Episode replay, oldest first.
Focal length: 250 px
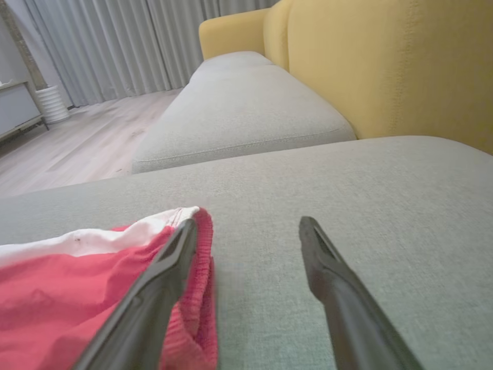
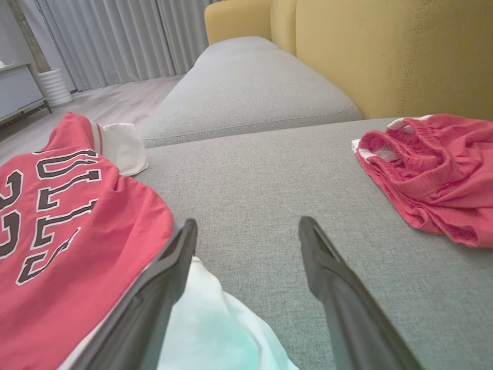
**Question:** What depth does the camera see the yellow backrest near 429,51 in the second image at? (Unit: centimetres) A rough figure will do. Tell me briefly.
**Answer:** The depth is 45 centimeters.

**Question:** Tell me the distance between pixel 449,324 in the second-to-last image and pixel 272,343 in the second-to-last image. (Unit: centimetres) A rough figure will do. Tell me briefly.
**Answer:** My estimate is 11 centimeters.

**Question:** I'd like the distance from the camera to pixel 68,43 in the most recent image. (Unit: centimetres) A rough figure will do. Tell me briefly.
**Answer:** About 328 centimeters.

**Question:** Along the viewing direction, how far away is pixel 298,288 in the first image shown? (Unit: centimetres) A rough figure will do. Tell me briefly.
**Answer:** The depth is 19 centimeters.

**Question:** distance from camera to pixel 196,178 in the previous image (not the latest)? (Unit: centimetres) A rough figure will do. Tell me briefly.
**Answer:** Its depth is about 36 centimeters.

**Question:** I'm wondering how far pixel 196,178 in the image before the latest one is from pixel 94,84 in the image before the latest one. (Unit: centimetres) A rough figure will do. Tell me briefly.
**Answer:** Estimated: 395 centimeters.

